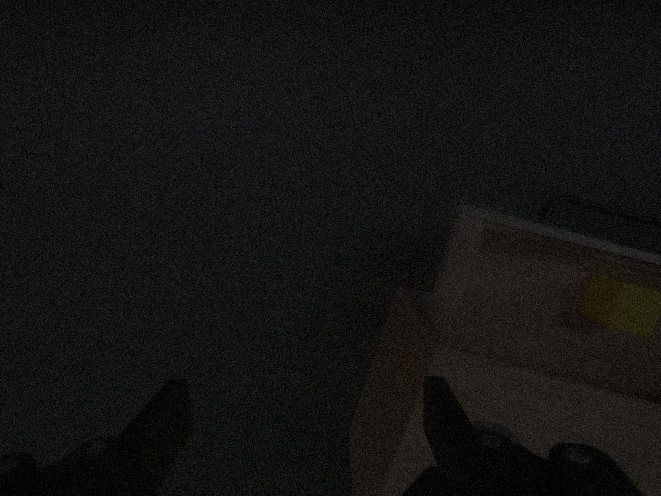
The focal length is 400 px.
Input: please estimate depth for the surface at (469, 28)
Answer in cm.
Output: Relative to the camera, the surface at (469, 28) sits at a depth of 50.5 cm.
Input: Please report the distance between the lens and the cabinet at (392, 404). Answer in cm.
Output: Relative to the camera, the cabinet at (392, 404) sits at a depth of 44.7 cm.
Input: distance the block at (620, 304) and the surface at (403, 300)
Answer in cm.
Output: The direct distance between the block at (620, 304) and the surface at (403, 300) works out to 23.9 cm.
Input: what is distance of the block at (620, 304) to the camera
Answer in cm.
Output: The z-distance from the camera to the block at (620, 304) is 40.3 cm.
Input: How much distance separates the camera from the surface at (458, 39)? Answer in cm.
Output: From where the picture was taken, the surface at (458, 39) is about 50.8 cm away.
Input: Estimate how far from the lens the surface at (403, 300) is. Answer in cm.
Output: From the viewpoint of this photo, the surface at (403, 300) is 53.7 cm away.
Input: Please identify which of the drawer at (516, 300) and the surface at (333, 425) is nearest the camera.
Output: Of the drawer at (516, 300) and the surface at (333, 425), the one in front from the camera's view is the drawer at (516, 300).
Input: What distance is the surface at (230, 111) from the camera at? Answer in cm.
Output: The estimated depth of the surface at (230, 111) from the camera is 52.5 cm.
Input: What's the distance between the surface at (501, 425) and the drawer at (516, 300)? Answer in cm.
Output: In the real scene, the surface at (501, 425) and the drawer at (516, 300) are separated by 13.9 cm, point to point.
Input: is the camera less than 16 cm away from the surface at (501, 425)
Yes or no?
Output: No
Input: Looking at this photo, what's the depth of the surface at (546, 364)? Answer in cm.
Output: The estimated depth of the surface at (546, 364) from the camera is 46.7 cm.
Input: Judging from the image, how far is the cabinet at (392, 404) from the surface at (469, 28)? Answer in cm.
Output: The cabinet at (392, 404) and the surface at (469, 28) sit about 47.1 cm from each other.
